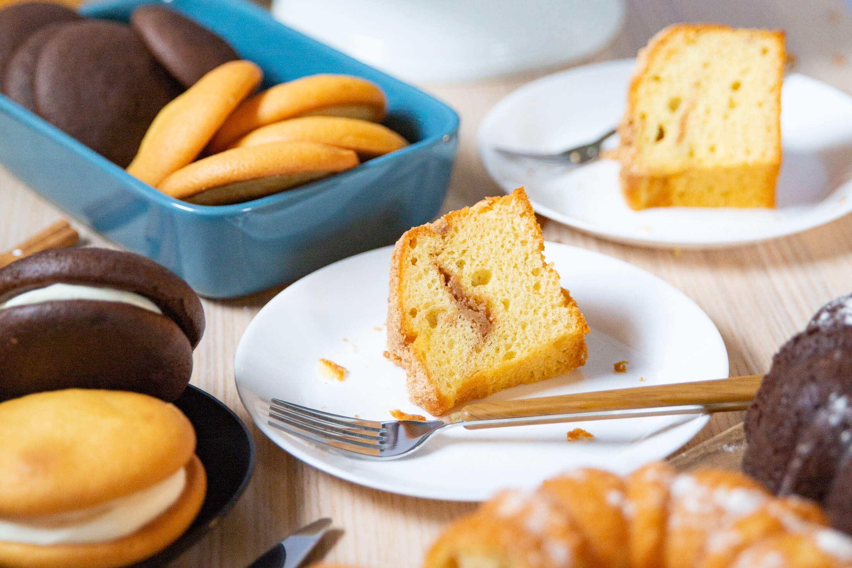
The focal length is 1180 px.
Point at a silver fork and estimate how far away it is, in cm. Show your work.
Location: (510, 416)
Endpoints: (272, 426), (756, 392)
Span in the image = √((756 − 272)² + (426 − 392)²) = 485 px
True span ≈ 17.5 cm
Distance from the camera = focal length × true span ÷ span in the image = 1180 × 17.5 ÷ 485 = 42.6 cm
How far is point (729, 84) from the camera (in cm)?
59.2
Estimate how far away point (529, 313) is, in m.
0.474
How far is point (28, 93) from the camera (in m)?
0.567
